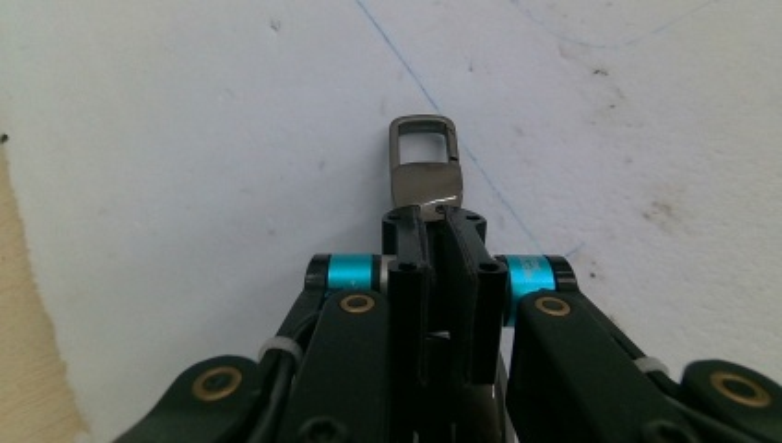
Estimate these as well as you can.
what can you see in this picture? there's a black gripper with bright blue parts, a shiny grey metal clip, and a marked white surface with a tan edge at the left.
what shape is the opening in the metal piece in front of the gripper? roughly rectangular
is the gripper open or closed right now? mostly closed
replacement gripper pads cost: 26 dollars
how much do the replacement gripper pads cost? the replacement pads cost 26 dollars.
